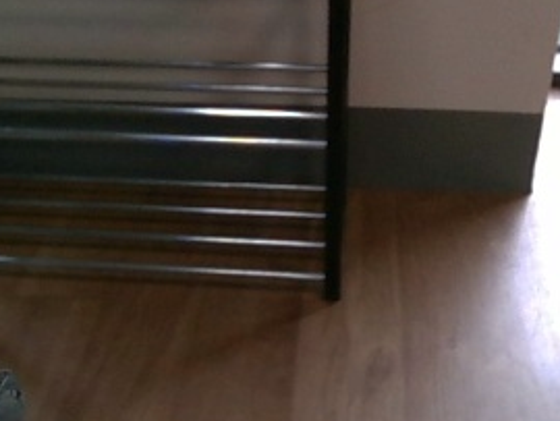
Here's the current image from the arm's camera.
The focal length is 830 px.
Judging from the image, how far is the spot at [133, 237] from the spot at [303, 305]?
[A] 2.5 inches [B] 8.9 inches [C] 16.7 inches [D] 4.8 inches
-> [B] 8.9 inches
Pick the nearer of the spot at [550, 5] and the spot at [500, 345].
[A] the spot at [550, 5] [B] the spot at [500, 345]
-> [B] the spot at [500, 345]
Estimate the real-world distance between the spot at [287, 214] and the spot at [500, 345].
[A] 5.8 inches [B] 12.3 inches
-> [B] 12.3 inches
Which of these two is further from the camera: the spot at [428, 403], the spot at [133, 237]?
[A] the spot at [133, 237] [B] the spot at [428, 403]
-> [A] the spot at [133, 237]
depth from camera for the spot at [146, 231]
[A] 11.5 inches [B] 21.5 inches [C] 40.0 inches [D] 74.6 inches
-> [C] 40.0 inches
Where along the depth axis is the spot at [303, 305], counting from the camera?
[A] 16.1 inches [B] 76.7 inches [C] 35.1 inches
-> [C] 35.1 inches
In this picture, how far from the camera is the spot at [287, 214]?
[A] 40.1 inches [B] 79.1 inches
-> [A] 40.1 inches
